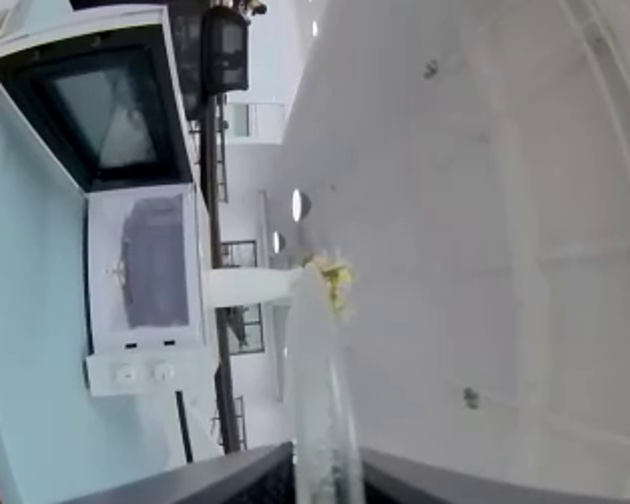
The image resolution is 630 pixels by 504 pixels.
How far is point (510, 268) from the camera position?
8.518ft

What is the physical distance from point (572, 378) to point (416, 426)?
7.145 feet

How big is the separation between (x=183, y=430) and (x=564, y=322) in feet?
9.384

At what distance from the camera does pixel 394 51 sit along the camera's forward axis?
3340mm

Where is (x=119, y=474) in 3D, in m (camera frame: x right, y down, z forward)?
(-0.439, 0.485, 0.486)

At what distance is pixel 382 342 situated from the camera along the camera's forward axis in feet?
13.866

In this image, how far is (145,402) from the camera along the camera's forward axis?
770 mm

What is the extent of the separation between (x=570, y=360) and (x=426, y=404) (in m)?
1.893

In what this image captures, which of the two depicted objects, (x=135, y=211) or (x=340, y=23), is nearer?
(x=135, y=211)

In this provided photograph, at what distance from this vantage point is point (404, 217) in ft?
12.833

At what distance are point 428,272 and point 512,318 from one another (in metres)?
1.177

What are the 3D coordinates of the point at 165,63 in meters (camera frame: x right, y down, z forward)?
(-0.179, -0.240, 0.331)

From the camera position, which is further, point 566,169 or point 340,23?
point 340,23

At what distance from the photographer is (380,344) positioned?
4272mm

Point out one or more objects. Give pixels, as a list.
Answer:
- plate (324, 474)

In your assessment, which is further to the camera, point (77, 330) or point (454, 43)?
point (454, 43)

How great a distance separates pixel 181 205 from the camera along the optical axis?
59.0cm

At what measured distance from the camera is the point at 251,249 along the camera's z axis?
744.8 cm
